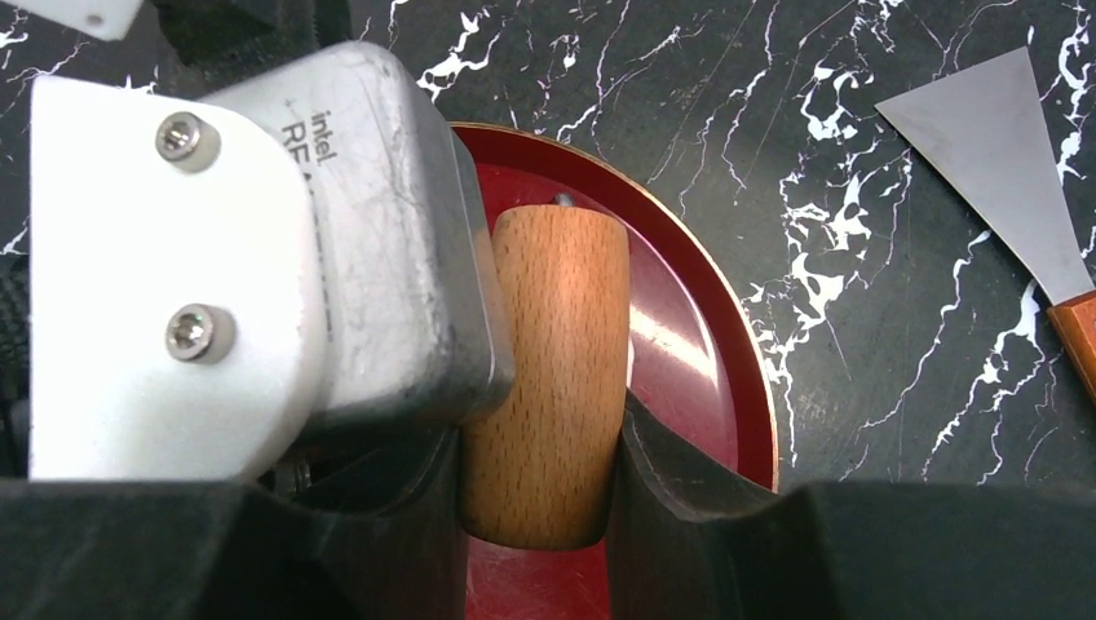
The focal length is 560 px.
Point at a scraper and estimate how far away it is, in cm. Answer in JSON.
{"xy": [995, 168], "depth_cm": 27.6}
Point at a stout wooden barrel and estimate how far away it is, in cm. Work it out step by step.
Position in the image: (556, 336)
Edges: (522, 548), (575, 206)
Apparent span = √((575 - 522)² + (548 - 206)²) = 346 px
Real span ≈ 6.7 cm
Depth = focal length × real span / apparent span = 560 × 6.7 / 346 = 10.8 cm
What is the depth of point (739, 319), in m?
0.255
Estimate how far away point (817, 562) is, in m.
0.038
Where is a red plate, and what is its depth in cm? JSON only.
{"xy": [724, 323], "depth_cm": 26.4}
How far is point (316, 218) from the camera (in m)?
0.055
